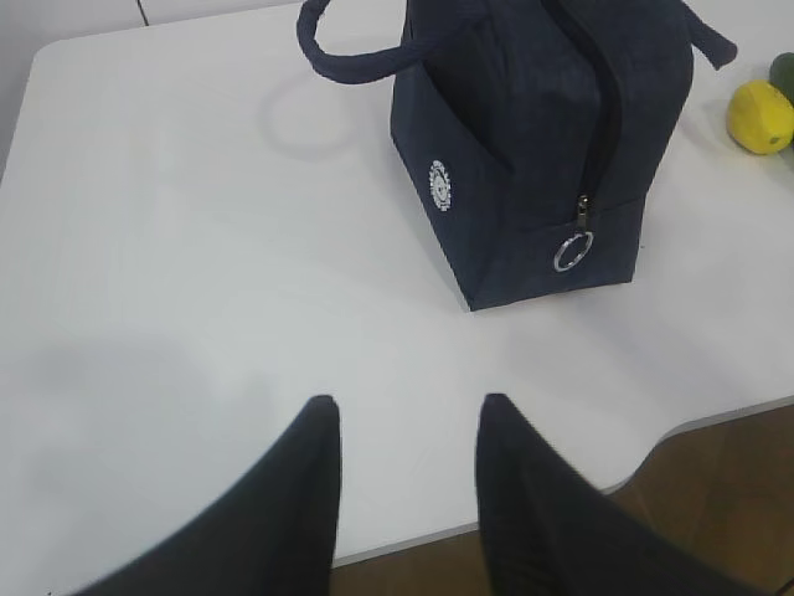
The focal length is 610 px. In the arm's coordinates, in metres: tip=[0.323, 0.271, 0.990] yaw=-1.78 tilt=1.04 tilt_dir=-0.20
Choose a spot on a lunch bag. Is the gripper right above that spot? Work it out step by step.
Lunch bag: pixel (534, 138)
Where the gripper would land: below the image
Gap right in the image: about 0.063 m
Gap up in the image: about 0.201 m
Image right, in the arm's axes = (cos(yaw), sin(yaw)) = (cos(-1.78), sin(-1.78)) = (-0.208, -0.978)
Image up, in the arm's axes = (-sin(yaw), cos(yaw)) = (0.978, -0.208)
Move = gap right * image right + gap up * image up = 0.063 * (-0.208, -0.978) + 0.201 * (0.978, -0.208) = (0.183, -0.103) m
Target = tip + move = (0.323, 0.271) + (0.183, -0.103) = (0.506, 0.168) m
Length of the move = sqrt(0.183^2 + (-0.103)^2) = 0.210 m
Lined up (within 0.02 m)? 0.210 >= 0.02, so no
